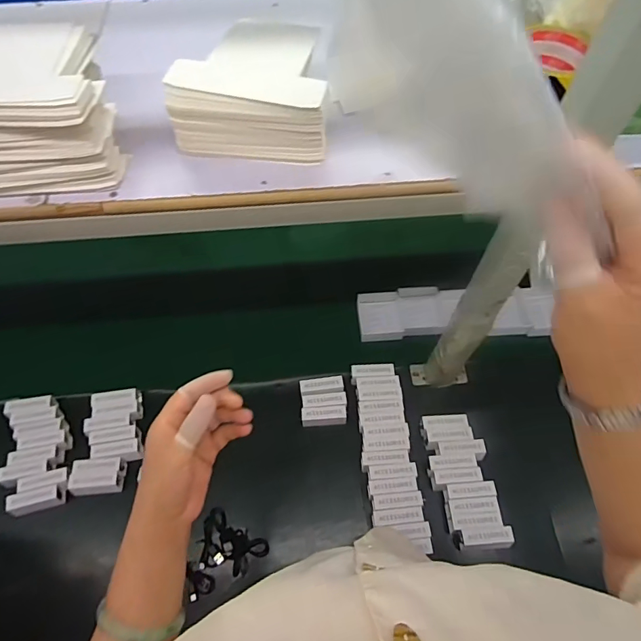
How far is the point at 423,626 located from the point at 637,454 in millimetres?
200

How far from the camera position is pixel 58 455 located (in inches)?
28.90

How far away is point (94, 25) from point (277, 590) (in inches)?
27.19

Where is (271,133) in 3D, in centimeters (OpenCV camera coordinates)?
(-4.7, -17.8, 41.9)

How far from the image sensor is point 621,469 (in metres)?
0.33

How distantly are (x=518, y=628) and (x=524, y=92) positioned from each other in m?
0.30

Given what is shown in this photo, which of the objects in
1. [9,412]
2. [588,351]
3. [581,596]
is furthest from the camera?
[9,412]

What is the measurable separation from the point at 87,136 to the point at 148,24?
0.30 meters

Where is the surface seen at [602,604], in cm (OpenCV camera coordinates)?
(18.4, 18.5, 28.8)

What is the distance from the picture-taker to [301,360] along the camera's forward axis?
101.8 cm

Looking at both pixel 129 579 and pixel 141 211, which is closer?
pixel 129 579

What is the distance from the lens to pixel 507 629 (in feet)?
0.90

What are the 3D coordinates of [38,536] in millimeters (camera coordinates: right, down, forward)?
(-442, 339, 690)

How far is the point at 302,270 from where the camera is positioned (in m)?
1.00

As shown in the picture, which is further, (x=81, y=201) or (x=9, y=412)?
(x=9, y=412)

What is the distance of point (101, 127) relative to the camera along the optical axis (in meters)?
0.40

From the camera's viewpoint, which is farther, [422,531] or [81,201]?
[422,531]

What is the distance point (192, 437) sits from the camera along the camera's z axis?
1.232ft

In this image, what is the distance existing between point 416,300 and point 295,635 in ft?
2.22

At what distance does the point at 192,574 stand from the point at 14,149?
0.60m

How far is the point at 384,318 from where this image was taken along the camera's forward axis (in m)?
0.88

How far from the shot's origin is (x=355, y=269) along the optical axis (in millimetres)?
991

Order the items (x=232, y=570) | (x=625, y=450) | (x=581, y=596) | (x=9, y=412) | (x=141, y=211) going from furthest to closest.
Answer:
(x=9, y=412), (x=232, y=570), (x=141, y=211), (x=625, y=450), (x=581, y=596)
